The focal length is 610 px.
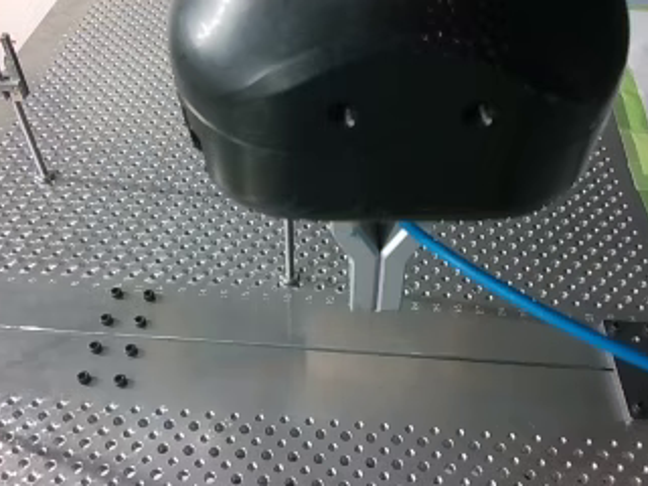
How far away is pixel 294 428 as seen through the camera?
486 mm

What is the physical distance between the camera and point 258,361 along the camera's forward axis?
52.7 cm

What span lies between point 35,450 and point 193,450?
119mm

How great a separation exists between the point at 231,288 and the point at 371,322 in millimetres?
136

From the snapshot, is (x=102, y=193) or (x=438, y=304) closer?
(x=438, y=304)

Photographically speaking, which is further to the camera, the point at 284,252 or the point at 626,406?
the point at 284,252

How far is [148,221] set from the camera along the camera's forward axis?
2.105 feet

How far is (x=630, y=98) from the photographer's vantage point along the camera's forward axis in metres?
0.82

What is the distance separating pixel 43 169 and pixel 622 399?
61.5 cm

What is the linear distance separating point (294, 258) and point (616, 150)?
425 millimetres

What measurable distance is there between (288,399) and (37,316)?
0.24 metres

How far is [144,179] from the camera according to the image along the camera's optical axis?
0.69 meters

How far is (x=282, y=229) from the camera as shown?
25.14 inches

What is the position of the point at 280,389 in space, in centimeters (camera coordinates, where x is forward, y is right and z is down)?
(50.9, -3.6, 12.2)

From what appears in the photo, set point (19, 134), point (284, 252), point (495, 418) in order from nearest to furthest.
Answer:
point (495, 418) → point (284, 252) → point (19, 134)

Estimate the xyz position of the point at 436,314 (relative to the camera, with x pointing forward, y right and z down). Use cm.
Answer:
(56.8, 10.4, 6.7)

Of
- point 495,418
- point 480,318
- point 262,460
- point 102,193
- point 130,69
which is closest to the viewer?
point 262,460

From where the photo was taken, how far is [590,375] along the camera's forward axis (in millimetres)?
527

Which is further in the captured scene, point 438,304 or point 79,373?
point 438,304

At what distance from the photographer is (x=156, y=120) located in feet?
2.50

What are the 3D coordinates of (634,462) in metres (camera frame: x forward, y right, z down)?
(0.472, 0.240, 0.170)

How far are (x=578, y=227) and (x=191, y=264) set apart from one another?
403 millimetres

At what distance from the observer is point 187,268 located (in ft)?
1.97
